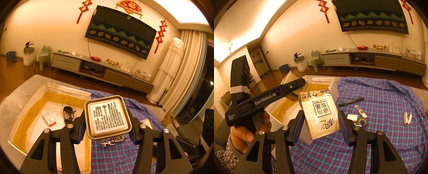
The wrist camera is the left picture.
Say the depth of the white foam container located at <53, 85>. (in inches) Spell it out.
Twelve inches
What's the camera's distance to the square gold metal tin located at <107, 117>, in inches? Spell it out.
Three inches
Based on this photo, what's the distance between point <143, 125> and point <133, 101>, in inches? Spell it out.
Twenty-one inches
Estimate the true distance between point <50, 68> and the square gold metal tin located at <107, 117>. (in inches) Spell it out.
Eighty-three inches
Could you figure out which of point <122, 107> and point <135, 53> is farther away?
Point <135, 53>
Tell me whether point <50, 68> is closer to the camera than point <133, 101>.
No
